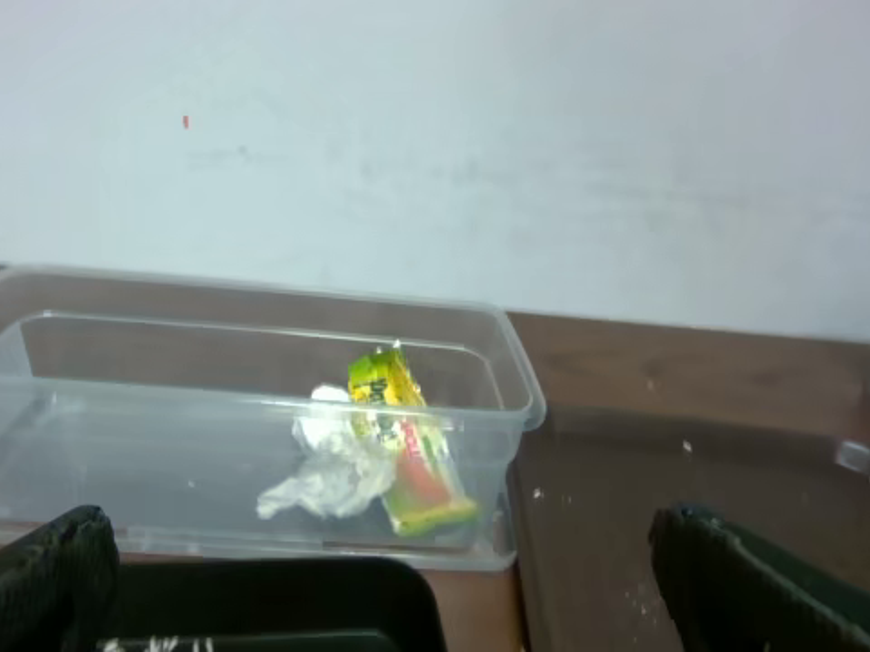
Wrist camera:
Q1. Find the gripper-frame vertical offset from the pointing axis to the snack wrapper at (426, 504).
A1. 14.9cm down

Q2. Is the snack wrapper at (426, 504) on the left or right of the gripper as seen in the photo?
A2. Right

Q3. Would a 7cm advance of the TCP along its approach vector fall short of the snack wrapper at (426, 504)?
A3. Yes

